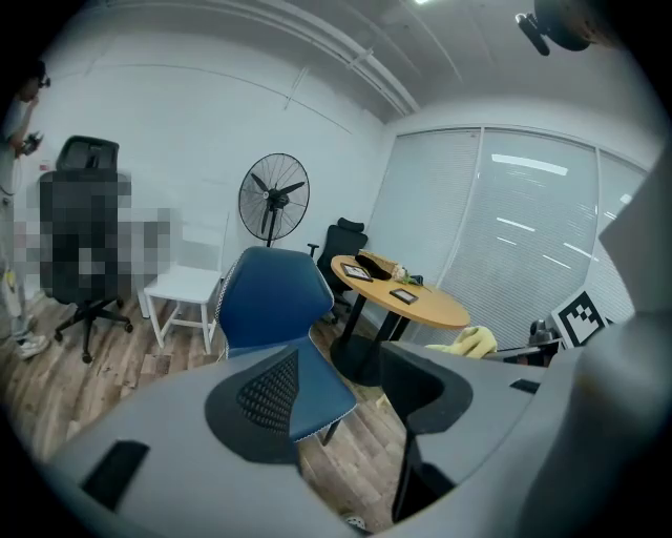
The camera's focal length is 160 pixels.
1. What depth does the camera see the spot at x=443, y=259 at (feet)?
~4.2 ft
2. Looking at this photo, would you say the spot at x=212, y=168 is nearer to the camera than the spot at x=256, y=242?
yes
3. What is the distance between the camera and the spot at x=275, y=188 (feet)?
~4.1 ft
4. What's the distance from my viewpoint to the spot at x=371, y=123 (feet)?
~5.4 ft
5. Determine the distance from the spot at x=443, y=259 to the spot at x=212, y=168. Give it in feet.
~7.4 ft
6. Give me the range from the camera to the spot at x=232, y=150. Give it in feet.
~3.7 ft
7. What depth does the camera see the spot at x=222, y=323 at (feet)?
~1.4 ft
